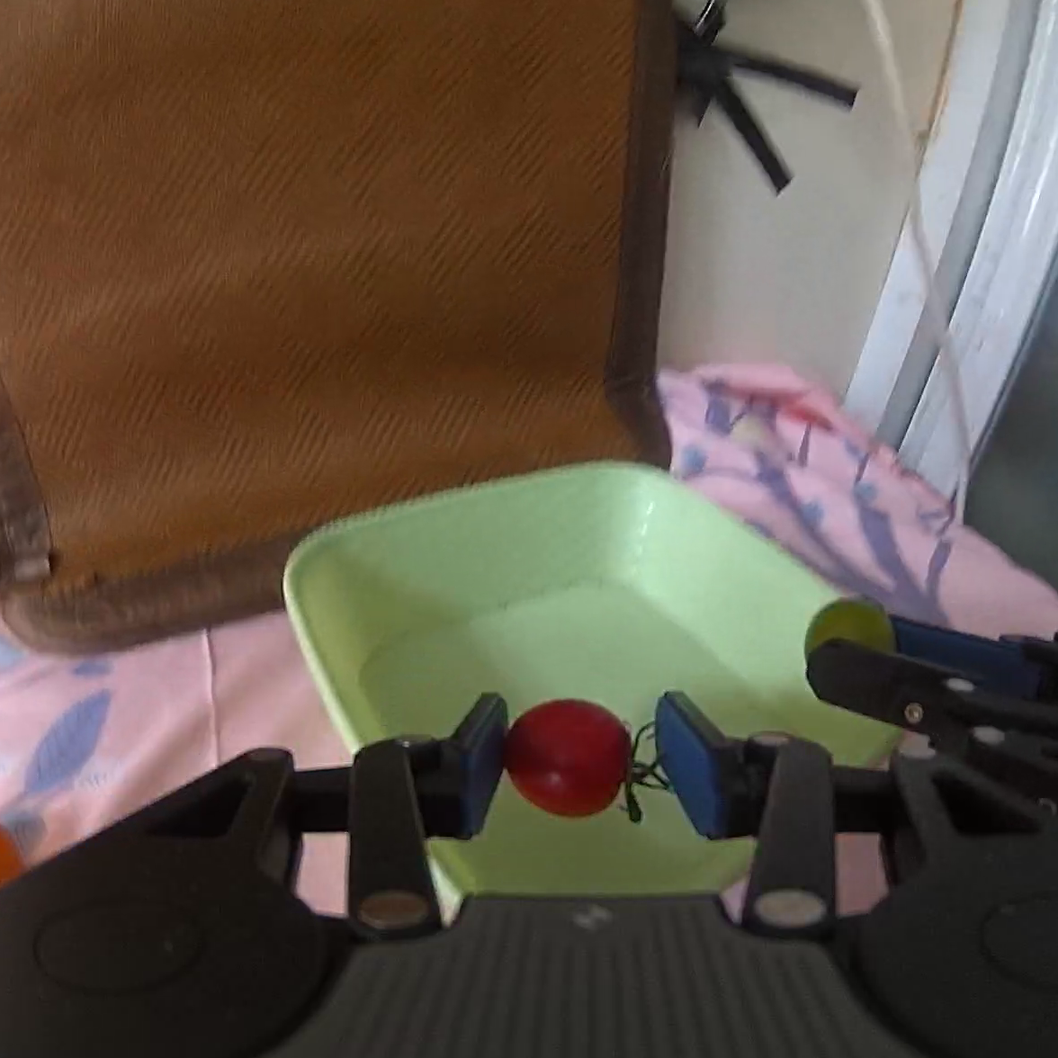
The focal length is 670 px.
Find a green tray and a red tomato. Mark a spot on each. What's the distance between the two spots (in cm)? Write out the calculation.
Green tray: pixel (602, 581), depth ≈ 30.0 cm
Red tomato: pixel (567, 752), depth ≈ 13.4 cm
Offset in the image plane ≈ 3.0 cm
Depth offset = 30.0 − 13.4 = 16.6 cm
Total distance = √(offset in the image plane² + depth offset²) = √(3.0² + 16.6²) = 16.9 cm
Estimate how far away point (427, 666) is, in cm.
24.8
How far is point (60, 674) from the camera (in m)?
0.21
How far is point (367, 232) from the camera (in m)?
0.27
